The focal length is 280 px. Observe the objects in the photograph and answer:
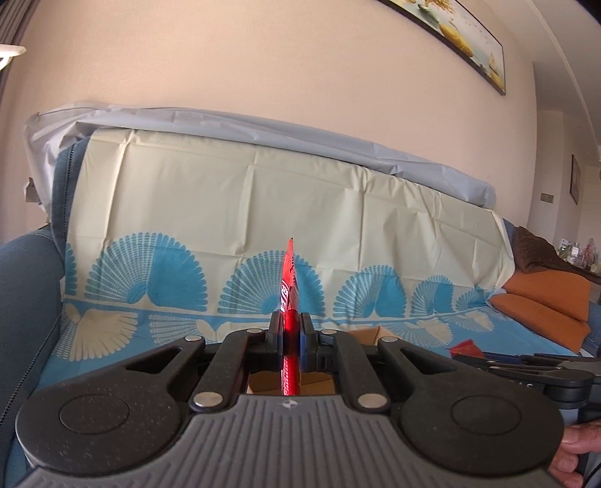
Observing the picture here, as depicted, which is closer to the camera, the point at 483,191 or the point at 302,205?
the point at 302,205

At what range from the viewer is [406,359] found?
0.08 metres

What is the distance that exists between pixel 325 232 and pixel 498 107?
144.5cm

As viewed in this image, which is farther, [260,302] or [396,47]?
[396,47]

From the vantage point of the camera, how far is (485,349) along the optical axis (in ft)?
2.16

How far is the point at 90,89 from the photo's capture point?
539mm

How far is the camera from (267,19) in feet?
2.18

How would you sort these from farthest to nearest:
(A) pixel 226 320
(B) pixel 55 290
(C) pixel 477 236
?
1. (C) pixel 477 236
2. (A) pixel 226 320
3. (B) pixel 55 290

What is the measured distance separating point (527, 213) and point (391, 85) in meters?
1.51

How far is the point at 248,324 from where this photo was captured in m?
0.60

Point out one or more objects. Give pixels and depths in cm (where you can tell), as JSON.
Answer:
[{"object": "open brown cardboard box", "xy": [366, 335], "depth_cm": 44.9}, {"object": "long red snack packet", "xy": [288, 297]}]

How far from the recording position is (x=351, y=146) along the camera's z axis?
2.627ft

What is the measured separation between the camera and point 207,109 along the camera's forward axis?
67.1cm

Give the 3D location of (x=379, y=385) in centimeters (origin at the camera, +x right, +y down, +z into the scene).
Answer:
(2.4, 3.7, 6.8)

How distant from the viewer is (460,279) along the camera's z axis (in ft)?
3.07

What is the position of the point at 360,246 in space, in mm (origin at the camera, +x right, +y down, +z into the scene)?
(184, -15, 743)

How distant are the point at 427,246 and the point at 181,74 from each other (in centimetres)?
93.3

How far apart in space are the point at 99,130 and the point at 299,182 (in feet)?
1.67
